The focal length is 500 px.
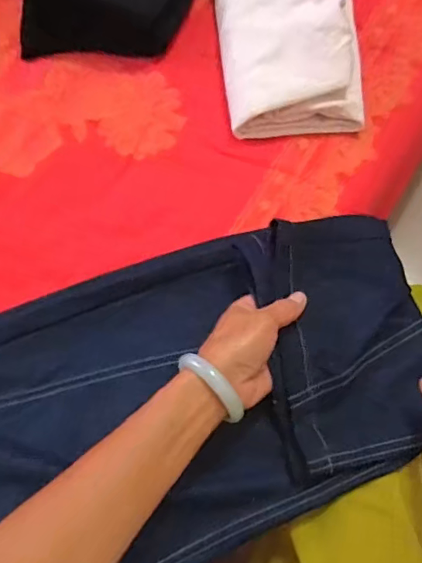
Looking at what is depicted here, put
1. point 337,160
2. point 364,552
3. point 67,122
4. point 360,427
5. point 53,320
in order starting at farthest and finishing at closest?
point 67,122
point 337,160
point 53,320
point 360,427
point 364,552

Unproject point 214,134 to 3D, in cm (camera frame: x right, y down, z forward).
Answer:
(0.7, -14.7, 55.3)

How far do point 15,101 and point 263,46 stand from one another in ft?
0.884

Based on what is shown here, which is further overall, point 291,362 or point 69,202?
point 69,202

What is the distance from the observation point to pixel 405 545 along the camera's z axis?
37.6 centimetres

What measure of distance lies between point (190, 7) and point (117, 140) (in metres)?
0.182

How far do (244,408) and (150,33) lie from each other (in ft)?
1.395

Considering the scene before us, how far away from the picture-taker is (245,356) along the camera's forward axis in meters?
0.369

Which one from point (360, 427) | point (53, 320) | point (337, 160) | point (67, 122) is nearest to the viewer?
point (360, 427)

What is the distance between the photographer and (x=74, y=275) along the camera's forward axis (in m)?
0.507

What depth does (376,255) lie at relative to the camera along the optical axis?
449mm

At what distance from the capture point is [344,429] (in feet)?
1.378

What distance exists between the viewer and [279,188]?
1.652 feet

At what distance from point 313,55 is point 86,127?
0.241 meters

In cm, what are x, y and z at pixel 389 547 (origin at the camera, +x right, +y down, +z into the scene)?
(14.8, 22.0, 37.6)

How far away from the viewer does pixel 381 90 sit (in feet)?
1.800

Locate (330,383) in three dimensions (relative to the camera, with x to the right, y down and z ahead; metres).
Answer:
(0.104, 0.089, 0.419)

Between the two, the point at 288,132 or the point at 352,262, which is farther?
the point at 288,132

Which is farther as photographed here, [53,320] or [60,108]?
[60,108]

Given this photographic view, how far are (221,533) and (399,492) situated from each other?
0.155 meters

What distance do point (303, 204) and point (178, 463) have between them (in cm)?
27.6

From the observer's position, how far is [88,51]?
1.996ft

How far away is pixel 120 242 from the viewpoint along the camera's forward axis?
0.524 metres
